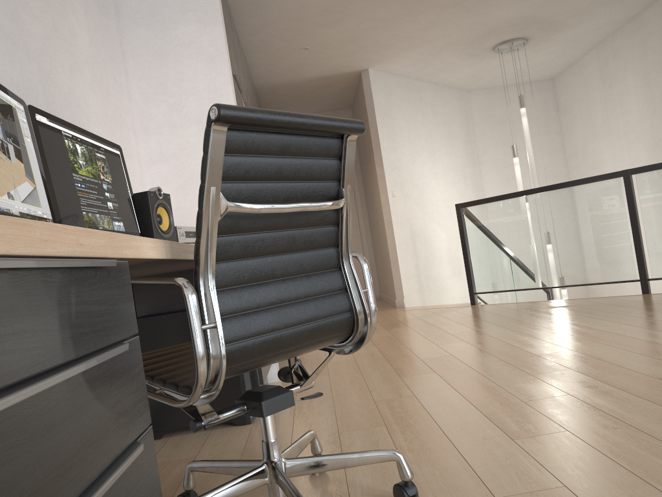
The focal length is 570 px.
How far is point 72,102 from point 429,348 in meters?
2.45

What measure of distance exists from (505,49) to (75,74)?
16.9ft

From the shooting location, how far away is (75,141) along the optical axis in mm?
2075

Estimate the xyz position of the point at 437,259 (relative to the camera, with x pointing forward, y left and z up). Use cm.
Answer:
(696, -129, -13)

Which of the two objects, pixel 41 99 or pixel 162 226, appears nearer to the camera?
pixel 41 99

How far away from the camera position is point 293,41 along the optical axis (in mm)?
5315

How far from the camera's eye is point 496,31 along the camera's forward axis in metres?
5.87

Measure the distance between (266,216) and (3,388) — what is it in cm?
79

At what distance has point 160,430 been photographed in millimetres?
2468

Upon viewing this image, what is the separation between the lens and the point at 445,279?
7.03 metres

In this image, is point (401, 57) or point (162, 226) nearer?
point (162, 226)

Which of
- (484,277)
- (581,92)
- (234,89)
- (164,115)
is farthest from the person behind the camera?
(581,92)

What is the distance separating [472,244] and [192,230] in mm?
3363

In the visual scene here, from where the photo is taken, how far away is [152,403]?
8.10 feet

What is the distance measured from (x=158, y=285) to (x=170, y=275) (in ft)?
0.24

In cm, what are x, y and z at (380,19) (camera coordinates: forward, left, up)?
(511, -44, 204)

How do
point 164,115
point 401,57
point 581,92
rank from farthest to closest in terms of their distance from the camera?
point 581,92 → point 401,57 → point 164,115

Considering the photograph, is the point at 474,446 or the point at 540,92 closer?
the point at 474,446

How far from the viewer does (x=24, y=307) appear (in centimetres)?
60

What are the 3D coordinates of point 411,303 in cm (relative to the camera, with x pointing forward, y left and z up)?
(646, -91, -62)

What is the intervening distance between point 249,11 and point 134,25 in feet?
4.69

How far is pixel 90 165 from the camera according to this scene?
2151 mm

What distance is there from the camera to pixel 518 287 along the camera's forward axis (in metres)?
5.28
